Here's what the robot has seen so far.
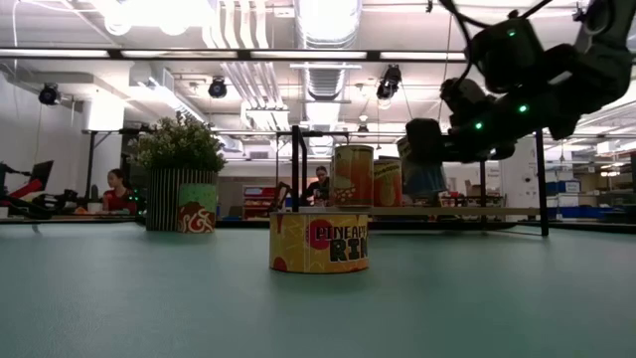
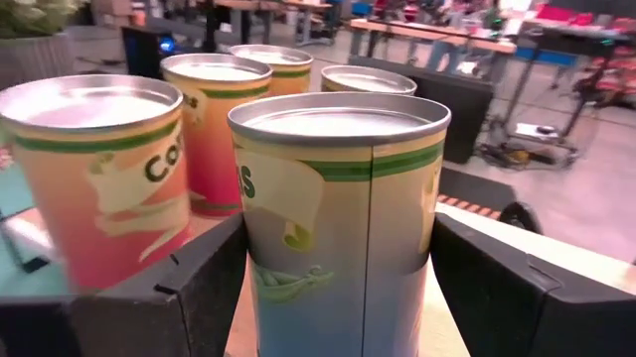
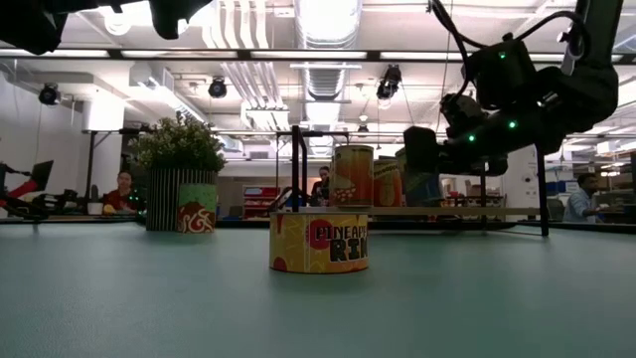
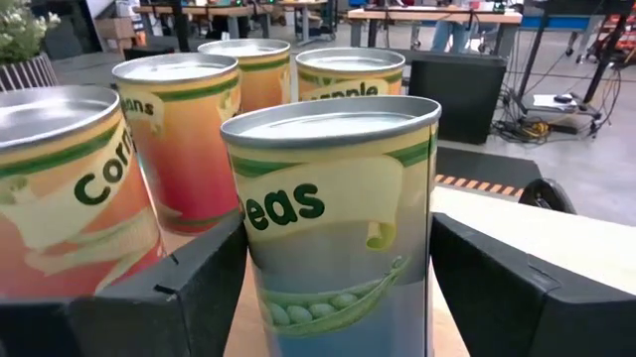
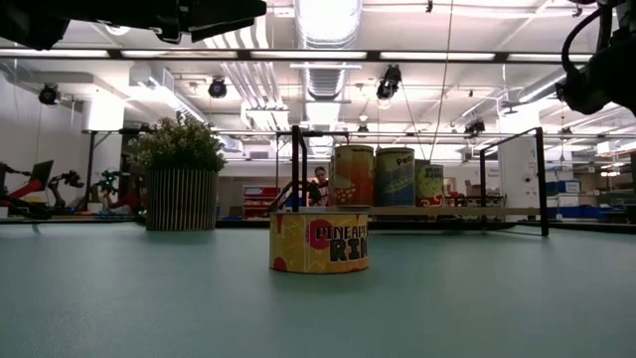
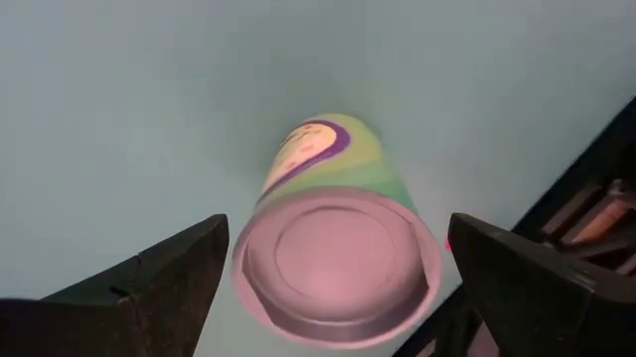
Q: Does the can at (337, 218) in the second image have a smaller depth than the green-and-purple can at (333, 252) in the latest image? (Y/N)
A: Y
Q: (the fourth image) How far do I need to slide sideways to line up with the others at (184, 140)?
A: left by 8cm
